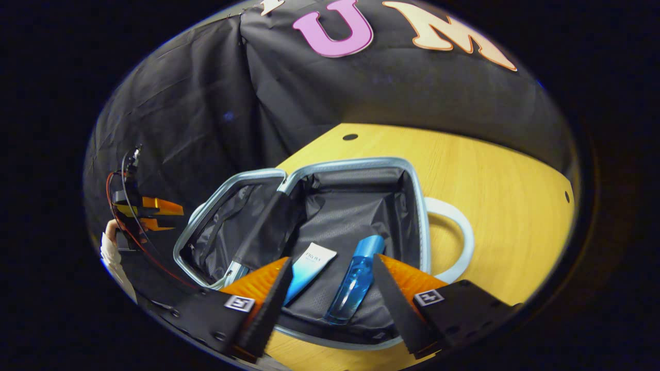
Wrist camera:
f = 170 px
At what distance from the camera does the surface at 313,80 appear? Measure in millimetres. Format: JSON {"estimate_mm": 545}
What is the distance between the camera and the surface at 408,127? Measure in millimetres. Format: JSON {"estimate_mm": 515}
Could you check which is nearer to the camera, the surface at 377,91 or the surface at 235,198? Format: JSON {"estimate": "surface at 235,198"}
